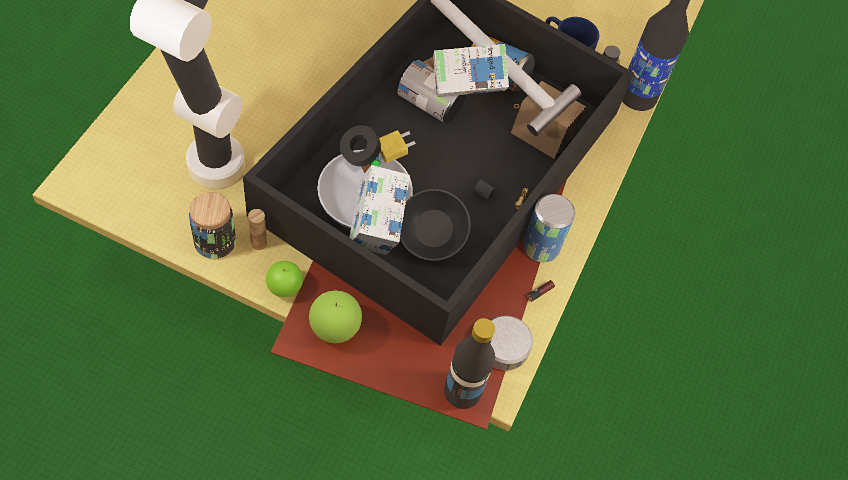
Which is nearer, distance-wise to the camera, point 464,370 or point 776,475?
point 464,370

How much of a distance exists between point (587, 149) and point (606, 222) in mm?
798

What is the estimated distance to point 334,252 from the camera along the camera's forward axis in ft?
5.275

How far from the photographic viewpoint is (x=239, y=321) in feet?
7.735

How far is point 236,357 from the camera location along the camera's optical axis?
2311 mm

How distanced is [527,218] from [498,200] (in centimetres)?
11.8

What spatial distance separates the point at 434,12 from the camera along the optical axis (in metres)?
1.908

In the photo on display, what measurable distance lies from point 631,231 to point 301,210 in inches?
48.85

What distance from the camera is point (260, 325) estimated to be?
7.735 ft

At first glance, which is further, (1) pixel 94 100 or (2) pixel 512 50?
(1) pixel 94 100

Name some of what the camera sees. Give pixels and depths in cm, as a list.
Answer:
- can (548, 227): 162.2 cm
- box (470, 70): 172.1 cm

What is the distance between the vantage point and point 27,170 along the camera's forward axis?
98.78 inches

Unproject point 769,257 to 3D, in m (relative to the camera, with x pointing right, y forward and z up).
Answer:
(0.891, 2.593, -0.045)

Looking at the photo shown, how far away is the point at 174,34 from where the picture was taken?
1345 millimetres

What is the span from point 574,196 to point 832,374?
1044mm

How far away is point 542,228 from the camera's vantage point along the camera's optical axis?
1.633 metres

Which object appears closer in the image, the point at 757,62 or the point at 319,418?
the point at 319,418

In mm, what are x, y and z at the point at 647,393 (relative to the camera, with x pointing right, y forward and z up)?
(526, 2366, -361)
